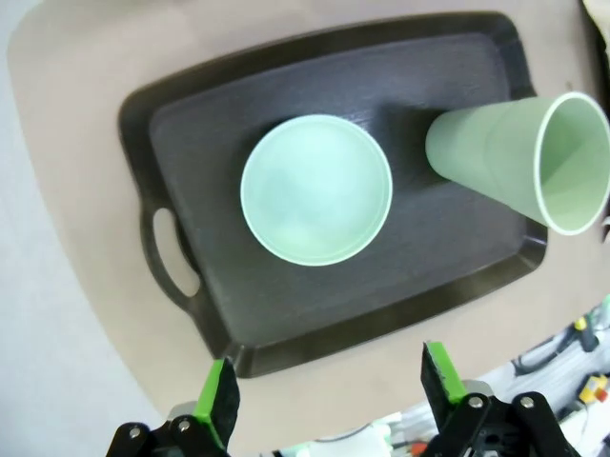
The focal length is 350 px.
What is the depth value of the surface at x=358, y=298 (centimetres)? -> Around 34.5 centimetres.
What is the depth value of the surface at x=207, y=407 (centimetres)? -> Around 10.0 centimetres.
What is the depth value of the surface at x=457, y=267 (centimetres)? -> Around 35.1 centimetres.
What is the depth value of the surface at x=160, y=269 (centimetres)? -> Around 27.5 centimetres.
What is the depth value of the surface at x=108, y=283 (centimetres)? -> Around 31.1 centimetres.
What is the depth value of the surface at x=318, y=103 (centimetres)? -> Around 28.4 centimetres.
